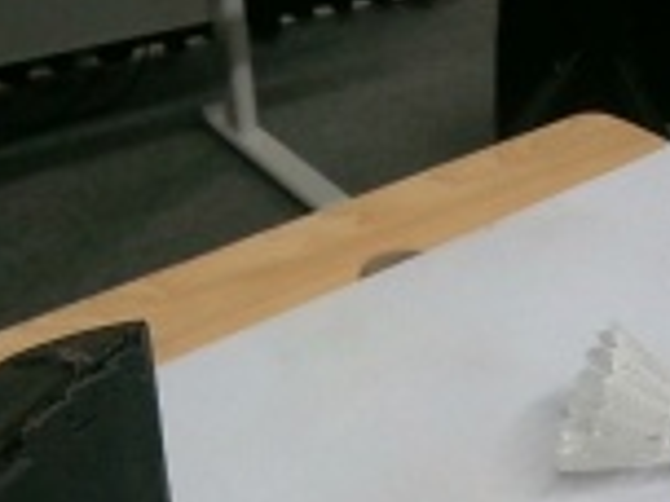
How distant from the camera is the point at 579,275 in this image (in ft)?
1.615

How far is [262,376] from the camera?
438 mm

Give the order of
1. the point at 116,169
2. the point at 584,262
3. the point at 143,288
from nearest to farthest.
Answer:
the point at 584,262 → the point at 143,288 → the point at 116,169

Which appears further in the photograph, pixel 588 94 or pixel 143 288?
pixel 588 94

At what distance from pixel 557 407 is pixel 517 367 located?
0.032 meters

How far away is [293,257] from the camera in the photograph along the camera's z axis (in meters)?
0.556

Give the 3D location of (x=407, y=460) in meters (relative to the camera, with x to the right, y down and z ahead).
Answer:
(0.030, 0.085, 0.387)

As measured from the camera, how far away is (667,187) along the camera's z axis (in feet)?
1.854

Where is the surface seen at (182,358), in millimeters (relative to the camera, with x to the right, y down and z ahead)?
(-66, 50, 452)

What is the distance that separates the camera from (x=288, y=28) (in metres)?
2.543

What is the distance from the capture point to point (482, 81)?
2276 millimetres

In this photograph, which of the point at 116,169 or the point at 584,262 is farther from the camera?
the point at 116,169

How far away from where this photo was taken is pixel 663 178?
576 millimetres

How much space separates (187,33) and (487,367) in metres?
2.062

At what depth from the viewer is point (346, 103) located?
2.180 metres

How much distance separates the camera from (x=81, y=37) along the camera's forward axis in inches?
71.75

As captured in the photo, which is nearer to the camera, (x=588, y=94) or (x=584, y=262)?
(x=584, y=262)

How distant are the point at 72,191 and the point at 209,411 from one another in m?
1.539

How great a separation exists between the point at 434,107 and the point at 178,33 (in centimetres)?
63.6

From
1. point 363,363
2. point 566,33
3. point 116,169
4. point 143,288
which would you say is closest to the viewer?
point 363,363

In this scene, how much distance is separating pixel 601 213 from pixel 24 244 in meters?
1.374

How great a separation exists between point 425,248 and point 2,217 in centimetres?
140.9

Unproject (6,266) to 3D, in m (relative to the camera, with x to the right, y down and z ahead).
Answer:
(-0.520, 0.030, 1.698)
